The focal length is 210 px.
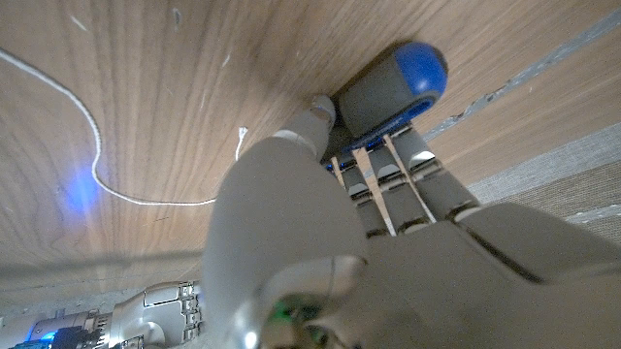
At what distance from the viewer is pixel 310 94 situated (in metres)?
0.12

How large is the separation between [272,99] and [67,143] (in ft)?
0.38

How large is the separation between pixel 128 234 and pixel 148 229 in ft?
0.08

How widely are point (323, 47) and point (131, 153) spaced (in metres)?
0.13

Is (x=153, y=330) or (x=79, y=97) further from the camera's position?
(x=153, y=330)

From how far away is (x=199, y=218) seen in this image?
9.75 inches

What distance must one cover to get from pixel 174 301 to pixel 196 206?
0.694 feet

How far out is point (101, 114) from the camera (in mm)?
107

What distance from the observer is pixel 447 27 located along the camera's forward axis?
102 mm

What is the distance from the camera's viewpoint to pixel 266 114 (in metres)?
0.13

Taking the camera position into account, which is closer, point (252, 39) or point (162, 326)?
point (252, 39)

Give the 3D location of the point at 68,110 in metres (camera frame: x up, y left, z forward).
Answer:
(0.033, 0.115, 0.102)

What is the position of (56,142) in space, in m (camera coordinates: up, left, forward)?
(0.021, 0.139, 0.117)

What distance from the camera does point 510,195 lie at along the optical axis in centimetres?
35.2

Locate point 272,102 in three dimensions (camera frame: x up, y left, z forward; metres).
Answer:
(0.042, 0.022, 0.119)

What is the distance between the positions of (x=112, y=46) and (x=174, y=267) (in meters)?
0.48

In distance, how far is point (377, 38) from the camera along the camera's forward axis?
0.10 meters

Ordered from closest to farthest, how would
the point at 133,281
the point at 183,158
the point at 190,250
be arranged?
the point at 183,158, the point at 190,250, the point at 133,281

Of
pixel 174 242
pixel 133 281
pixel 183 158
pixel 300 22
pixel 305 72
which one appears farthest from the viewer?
pixel 133 281

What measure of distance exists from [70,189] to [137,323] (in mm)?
249

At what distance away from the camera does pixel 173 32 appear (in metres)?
0.08

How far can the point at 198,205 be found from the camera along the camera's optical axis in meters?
0.22

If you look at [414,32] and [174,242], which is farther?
[174,242]
